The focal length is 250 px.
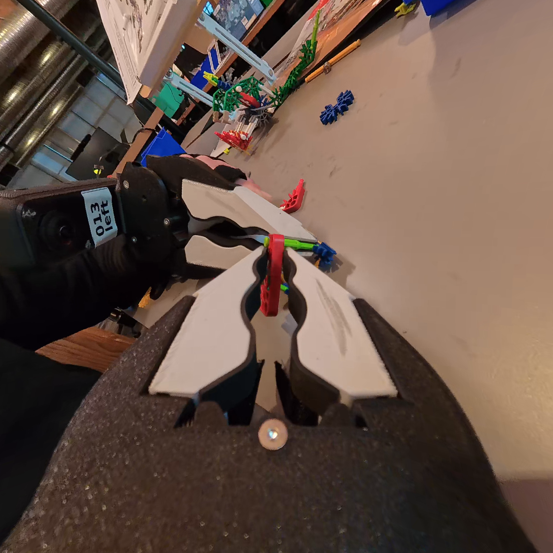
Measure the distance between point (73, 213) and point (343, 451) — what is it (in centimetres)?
19.3

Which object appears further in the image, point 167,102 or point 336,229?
point 167,102

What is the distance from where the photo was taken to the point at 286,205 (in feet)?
0.783

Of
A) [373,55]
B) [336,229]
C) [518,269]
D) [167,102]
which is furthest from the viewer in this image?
[167,102]

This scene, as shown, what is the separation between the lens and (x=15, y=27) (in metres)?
3.455

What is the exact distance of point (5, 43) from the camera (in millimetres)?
3405

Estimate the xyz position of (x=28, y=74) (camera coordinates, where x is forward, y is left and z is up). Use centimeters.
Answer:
(436.2, 441.3, 360.0)

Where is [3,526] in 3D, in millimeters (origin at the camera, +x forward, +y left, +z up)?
(170, 188, -172)

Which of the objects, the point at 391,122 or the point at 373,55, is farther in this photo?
the point at 373,55

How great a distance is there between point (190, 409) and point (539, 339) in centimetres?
11.9

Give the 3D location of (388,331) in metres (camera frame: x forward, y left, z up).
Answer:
(0.082, -0.037, -0.018)

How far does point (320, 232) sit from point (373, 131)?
0.326ft

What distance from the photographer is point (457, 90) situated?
6.50 inches

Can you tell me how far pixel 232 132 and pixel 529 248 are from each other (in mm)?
418

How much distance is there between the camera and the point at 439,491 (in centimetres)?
4.4

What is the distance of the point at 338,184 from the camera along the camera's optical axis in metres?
0.208

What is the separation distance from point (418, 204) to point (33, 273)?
1.409ft

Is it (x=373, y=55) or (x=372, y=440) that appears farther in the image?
(x=373, y=55)

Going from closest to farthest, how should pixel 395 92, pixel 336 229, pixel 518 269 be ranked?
pixel 518 269, pixel 336 229, pixel 395 92

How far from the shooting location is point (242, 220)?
0.166 metres

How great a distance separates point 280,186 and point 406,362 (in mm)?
244

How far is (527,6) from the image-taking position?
0.156 m

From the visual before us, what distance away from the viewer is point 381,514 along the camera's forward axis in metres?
0.042
